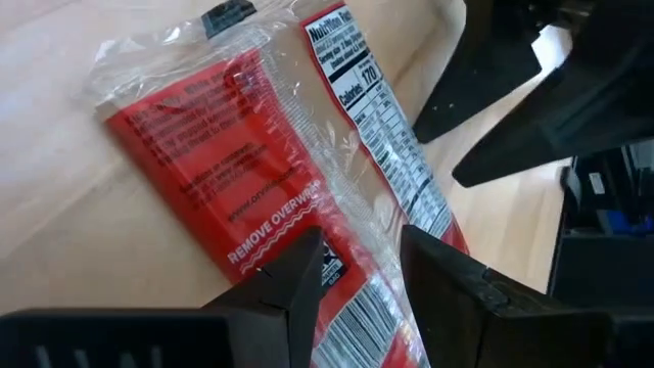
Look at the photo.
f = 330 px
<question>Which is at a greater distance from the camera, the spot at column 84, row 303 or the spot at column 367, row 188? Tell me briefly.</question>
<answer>That's the spot at column 367, row 188.</answer>
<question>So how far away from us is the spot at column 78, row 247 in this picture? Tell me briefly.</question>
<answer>The depth is 7.3 cm.</answer>
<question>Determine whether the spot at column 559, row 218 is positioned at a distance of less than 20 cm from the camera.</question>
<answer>No</answer>
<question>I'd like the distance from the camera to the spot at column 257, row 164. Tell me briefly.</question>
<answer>It's 10.2 cm away.</answer>
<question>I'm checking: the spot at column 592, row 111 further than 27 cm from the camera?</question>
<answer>No</answer>
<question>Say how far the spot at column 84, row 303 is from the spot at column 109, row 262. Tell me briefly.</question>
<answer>I get 1.0 cm.</answer>
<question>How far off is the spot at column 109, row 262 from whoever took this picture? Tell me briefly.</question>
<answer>Approximately 7.7 cm.</answer>
